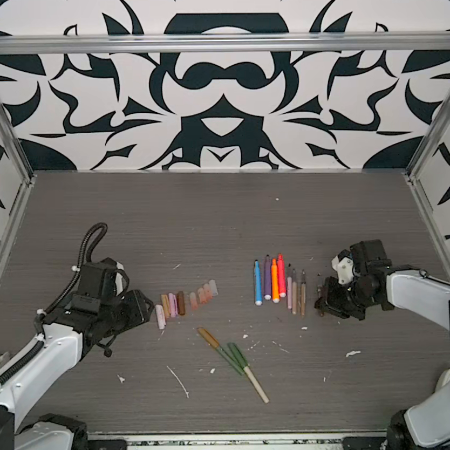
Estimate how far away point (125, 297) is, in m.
0.79
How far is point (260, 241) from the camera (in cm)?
107.9
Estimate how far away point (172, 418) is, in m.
0.81
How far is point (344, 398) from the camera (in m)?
0.82
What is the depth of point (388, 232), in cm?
111.1
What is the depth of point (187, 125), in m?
1.15
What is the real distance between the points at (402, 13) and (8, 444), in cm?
106.7
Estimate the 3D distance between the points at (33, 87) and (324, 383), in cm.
98.9
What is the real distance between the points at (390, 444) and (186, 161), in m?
0.86
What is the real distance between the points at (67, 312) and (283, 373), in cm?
47.7
